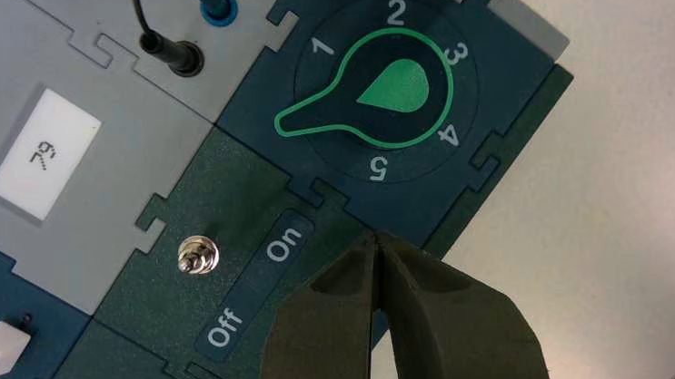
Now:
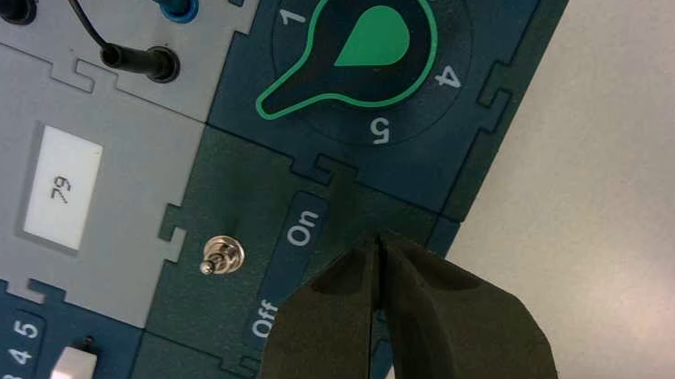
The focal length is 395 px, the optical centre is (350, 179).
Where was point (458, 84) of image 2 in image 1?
[456, 143]
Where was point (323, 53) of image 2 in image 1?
[349, 88]
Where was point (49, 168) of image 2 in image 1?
[37, 131]
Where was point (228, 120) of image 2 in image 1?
[237, 126]
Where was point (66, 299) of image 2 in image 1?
[14, 270]
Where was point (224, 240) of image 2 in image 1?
[203, 241]
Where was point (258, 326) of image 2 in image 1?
[214, 334]
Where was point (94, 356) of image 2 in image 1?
[28, 337]
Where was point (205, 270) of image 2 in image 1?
[183, 267]
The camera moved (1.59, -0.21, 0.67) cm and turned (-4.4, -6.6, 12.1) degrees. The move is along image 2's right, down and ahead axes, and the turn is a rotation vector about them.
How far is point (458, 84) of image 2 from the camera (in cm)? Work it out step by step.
In image 1: (456, 143)
Lens distortion: small
Corrected for the turn = (456, 143) rotated by (4.4, 6.6, -12.1) degrees = (494, 83)
Disparity in x = 494 - 458 = 36 px
Pixels from centre = 494 - 350 = 144 px
Depth = (focal length × move right - pixels from centre × move ahead) / disparity = (395 × 1.59 - 144 × 0.67) / 36 = (628.05 - 96.48) / 36 = 531.57 / 36 = 14.8 cm
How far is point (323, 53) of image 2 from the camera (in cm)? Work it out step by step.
In image 1: (349, 88)
Lens distortion: small
Corrected for the turn = (349, 88) rotated by (4.4, 6.6, -12.1) degrees = (372, 53)
Disparity in x = 372 - 323 = 49 px
Pixels from centre = 372 - 350 = 22 px
Depth = (focal length × move right - pixels from centre × move ahead) / disparity = (395 × 1.59 - 22 × 0.67) / 49 = (628.05 - 14.74) / 49 = 613.31 / 49 = 12.5 cm
